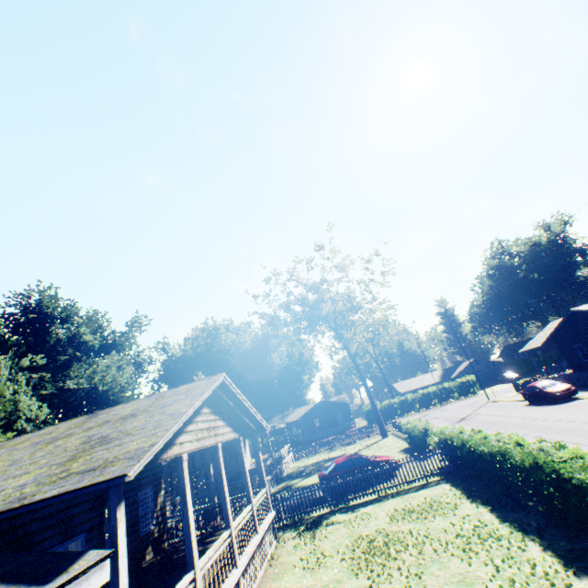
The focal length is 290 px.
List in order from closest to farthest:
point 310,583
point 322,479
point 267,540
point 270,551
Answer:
1. point 310,583
2. point 270,551
3. point 267,540
4. point 322,479

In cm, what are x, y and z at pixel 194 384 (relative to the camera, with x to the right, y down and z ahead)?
(-354, 322, 1045)

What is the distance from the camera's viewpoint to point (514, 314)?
69938mm

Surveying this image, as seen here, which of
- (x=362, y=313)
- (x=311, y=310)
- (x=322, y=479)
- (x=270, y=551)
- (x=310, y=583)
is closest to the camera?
(x=310, y=583)

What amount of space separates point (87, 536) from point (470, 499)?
43.0ft

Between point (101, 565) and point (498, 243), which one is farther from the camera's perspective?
point (498, 243)

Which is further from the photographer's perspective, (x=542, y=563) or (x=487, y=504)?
(x=487, y=504)

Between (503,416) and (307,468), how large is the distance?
18.0m

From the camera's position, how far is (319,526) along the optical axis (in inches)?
511

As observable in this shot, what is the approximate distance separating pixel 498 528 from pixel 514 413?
20.3 metres

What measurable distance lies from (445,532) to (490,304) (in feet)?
256

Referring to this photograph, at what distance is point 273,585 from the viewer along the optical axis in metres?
9.39

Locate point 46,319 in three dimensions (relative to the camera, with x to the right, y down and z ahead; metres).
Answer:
(-32.21, 3.29, 38.25)

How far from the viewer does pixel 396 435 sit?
31734 mm

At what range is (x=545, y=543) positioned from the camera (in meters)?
7.50

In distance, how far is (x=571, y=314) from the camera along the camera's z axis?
92.6 ft

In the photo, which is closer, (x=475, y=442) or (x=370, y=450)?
(x=475, y=442)

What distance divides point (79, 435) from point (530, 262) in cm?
9001

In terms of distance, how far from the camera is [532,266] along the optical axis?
236 feet

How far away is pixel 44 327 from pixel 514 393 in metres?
59.9

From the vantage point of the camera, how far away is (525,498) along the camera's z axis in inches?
359

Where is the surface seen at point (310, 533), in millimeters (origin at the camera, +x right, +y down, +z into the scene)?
(731, 10290, 12641)

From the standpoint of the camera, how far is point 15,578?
13.1 feet
